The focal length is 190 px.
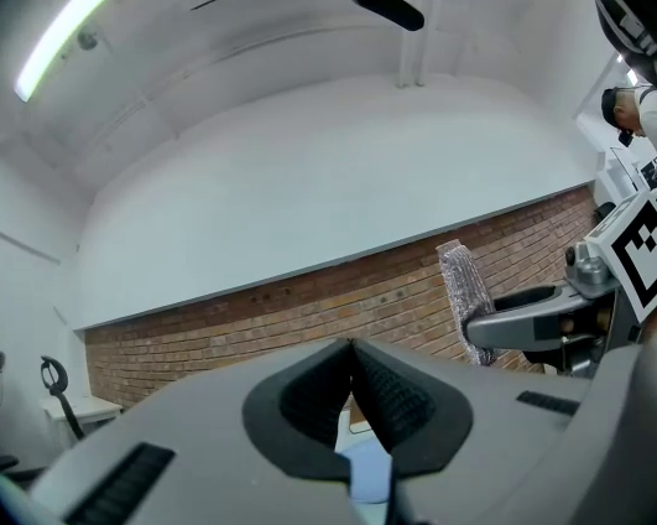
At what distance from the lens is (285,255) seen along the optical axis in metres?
0.898

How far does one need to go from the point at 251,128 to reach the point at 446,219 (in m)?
1.638

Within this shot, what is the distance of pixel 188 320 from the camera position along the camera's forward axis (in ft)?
3.275

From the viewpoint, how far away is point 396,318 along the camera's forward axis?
87.3cm

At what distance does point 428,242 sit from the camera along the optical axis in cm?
97.4

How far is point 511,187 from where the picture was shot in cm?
85.2

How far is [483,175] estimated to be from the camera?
90.2cm

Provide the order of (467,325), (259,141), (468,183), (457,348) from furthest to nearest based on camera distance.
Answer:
(259,141), (468,183), (457,348), (467,325)

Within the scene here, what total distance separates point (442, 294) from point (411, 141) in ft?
3.338

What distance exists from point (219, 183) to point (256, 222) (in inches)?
19.30

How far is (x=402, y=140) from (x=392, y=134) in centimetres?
9.3

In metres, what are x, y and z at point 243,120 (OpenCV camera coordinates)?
(-0.814, -1.270, 1.376)

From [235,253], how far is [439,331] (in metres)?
1.117

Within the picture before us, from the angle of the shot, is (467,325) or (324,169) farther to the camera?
(324,169)

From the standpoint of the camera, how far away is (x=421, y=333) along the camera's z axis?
832 millimetres

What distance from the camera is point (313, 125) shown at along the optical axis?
121.2 cm

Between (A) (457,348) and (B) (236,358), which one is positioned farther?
(B) (236,358)

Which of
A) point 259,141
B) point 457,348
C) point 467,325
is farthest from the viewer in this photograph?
point 259,141

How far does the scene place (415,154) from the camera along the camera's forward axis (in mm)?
1007

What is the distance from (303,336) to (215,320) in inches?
20.57

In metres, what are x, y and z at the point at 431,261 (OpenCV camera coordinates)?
(0.565, 0.003, 0.937)

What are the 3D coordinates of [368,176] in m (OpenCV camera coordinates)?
(0.222, -0.496, 0.988)

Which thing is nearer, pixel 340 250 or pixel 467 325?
pixel 467 325
